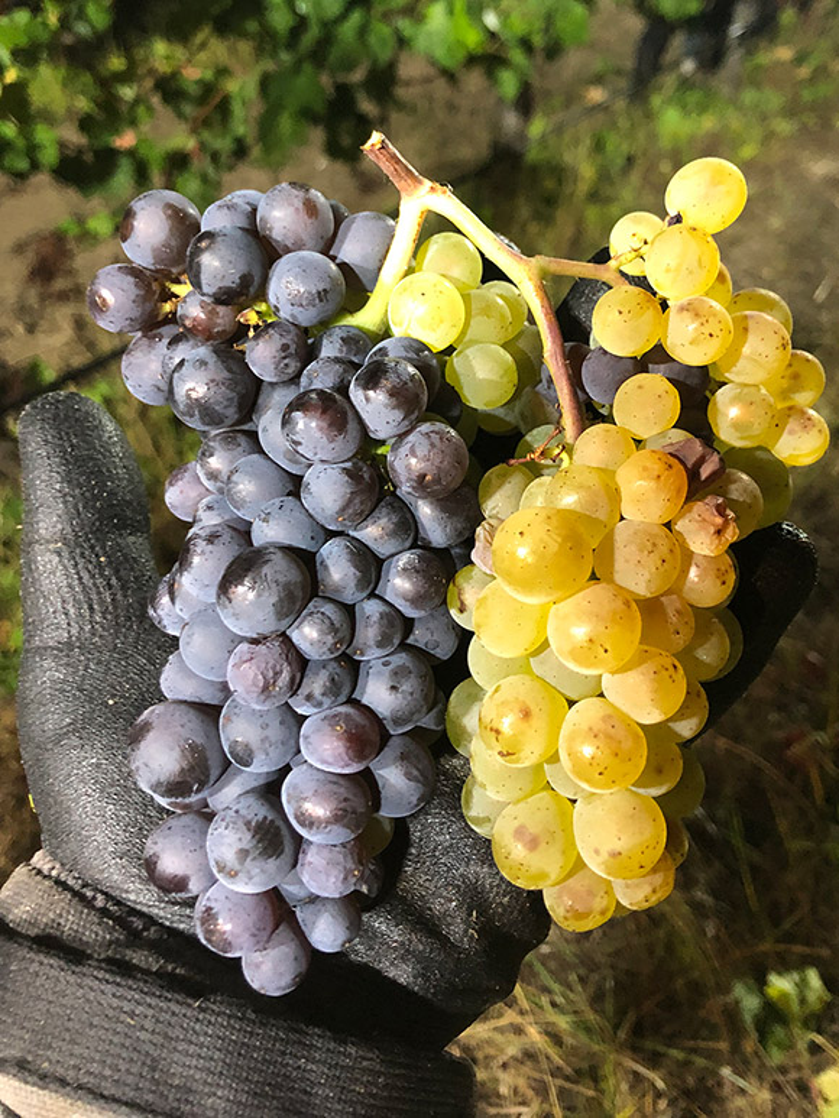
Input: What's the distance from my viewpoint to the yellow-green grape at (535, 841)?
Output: The distance between the camera and the yellow-green grape at (535, 841) comes out to 16.0 cm.
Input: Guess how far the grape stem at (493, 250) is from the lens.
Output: The grape stem at (493, 250) is at a depth of 16.3 cm.
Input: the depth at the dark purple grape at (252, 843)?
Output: The distance from the camera to the dark purple grape at (252, 843) is 16.0 cm.
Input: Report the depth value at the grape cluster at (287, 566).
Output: Along the camera's viewing axis, the grape cluster at (287, 566) is 15.3 cm out.
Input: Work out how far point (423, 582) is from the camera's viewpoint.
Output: Point (423, 582) is at a depth of 16.1 cm.
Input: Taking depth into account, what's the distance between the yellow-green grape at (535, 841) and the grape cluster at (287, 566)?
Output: The yellow-green grape at (535, 841) and the grape cluster at (287, 566) sit about 5.4 cm from each other.
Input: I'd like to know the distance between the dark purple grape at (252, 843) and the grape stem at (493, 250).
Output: Straight-line distance, the dark purple grape at (252, 843) to the grape stem at (493, 250): 9.5 cm.
